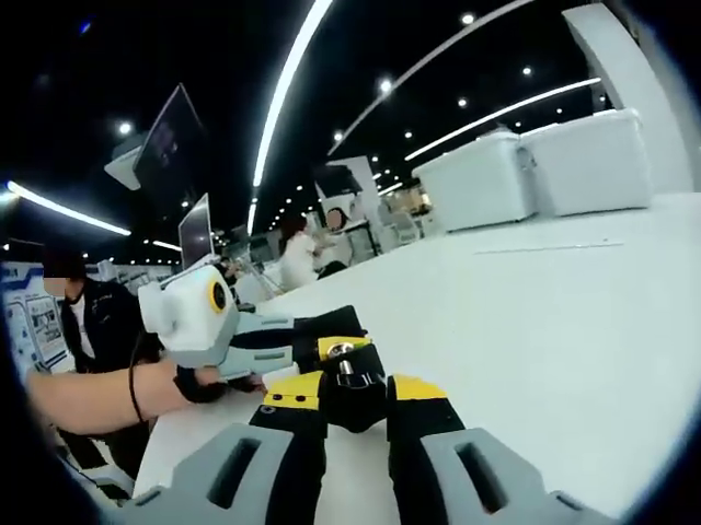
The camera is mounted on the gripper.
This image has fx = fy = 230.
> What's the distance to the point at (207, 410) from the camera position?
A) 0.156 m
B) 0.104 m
A
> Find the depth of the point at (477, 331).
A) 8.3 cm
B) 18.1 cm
B
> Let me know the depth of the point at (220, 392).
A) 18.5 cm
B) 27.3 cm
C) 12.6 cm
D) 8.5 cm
A
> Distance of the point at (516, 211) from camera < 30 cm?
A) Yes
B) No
B
